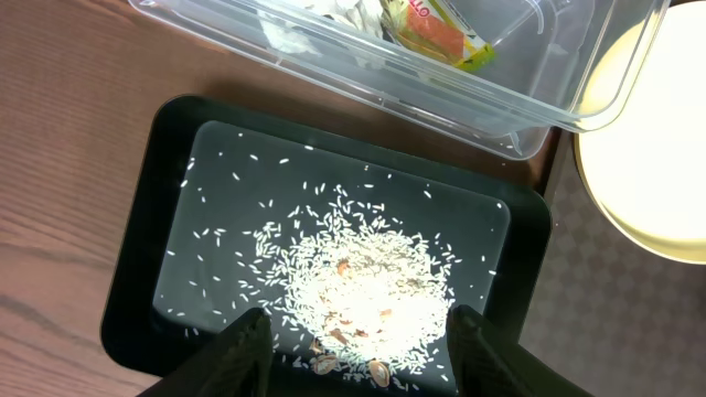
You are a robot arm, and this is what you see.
In gripper coordinates, how is the black tray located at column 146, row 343 offset from the fingertips? A rough figure will do. Spell it out.
left: fifteen centimetres / down: fourteen centimetres / forward: twelve centimetres
Move the jaws to point at the yellow-and-orange wrapper: how far each way? A rough figure will do. Spell it out.
right: five centimetres / up: seven centimetres
